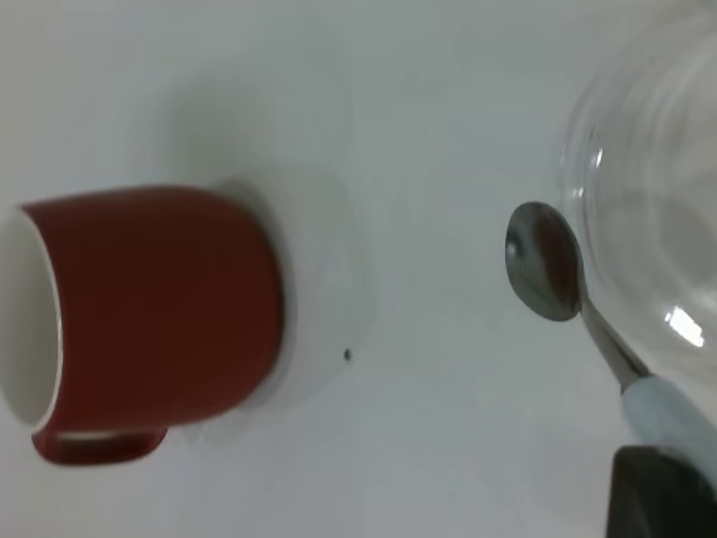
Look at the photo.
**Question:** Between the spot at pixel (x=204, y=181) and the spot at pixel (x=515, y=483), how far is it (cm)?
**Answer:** 19.1 cm

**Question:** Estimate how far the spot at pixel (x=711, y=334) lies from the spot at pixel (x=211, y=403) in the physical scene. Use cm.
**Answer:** 18.6 cm

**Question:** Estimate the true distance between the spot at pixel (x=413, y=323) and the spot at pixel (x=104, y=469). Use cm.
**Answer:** 25.6 cm

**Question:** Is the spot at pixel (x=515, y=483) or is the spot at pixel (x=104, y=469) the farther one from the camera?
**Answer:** The spot at pixel (x=104, y=469)

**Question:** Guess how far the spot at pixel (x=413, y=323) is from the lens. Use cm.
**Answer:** 30.2 cm

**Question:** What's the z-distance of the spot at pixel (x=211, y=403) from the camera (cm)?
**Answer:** 34.7 cm

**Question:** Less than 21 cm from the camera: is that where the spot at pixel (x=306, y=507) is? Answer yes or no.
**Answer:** No

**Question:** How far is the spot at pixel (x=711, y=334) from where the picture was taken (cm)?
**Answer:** 22.3 cm

